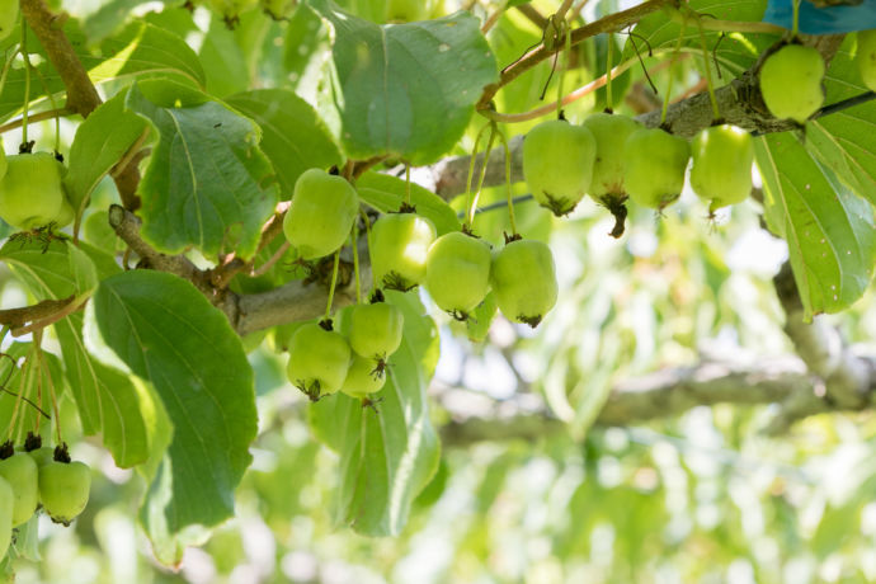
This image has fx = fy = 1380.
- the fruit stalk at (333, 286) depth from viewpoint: 43.0 centimeters
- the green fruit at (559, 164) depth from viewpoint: 36.7 centimeters
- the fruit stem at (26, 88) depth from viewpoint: 41.9 centimeters
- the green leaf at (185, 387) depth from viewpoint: 38.2 centimeters
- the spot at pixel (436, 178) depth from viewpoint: 54.3 centimeters
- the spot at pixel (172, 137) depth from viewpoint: 38.3 centimeters
